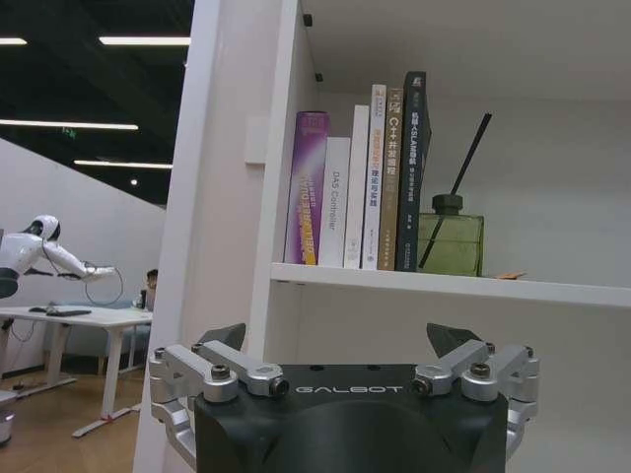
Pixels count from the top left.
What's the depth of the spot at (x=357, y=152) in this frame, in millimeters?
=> 477
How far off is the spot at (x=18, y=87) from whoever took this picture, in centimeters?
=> 554.6
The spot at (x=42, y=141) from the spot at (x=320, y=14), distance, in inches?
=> 291.3
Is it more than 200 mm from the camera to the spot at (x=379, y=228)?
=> Yes.
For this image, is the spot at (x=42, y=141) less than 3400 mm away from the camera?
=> No.
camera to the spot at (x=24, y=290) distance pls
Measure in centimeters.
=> 341.5
